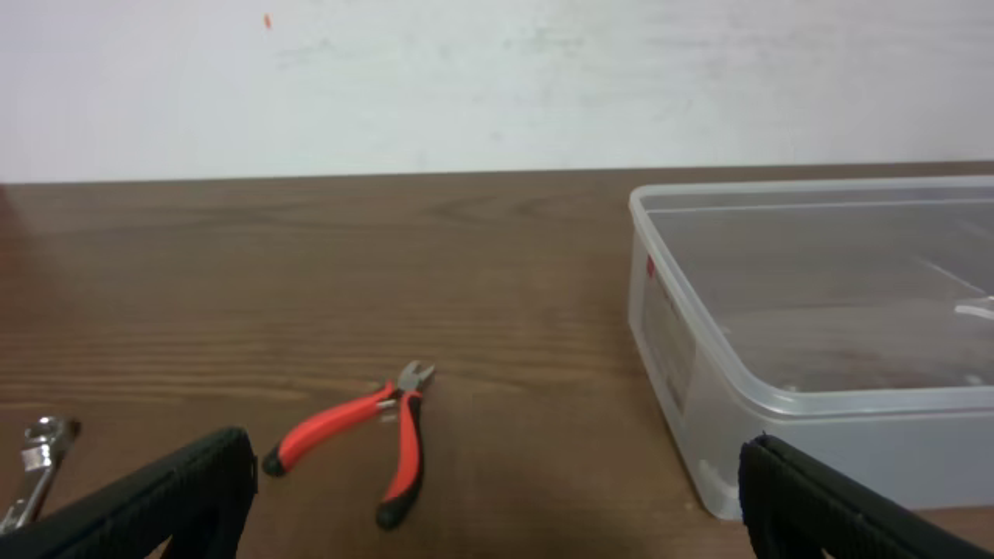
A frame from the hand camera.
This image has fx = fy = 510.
<question>Suppose a grasp at the current spot misses the wrench at (50,435). Seen from the camera, which side of the empty grasp is the wrench at (50,435) on, right or left?
A) right
B) left</question>
<answer>B) left</answer>
<question>Would light from a torch held at the pliers at (326,424) have to travel left or right across the picture to reach the wrench at (50,435)?
A) left
B) right</question>
<answer>A) left</answer>
<question>If you push the pliers at (326,424) toward the centre of the photo, on which side of it are you, left or right?
A) left
B) right</question>
<answer>A) left</answer>
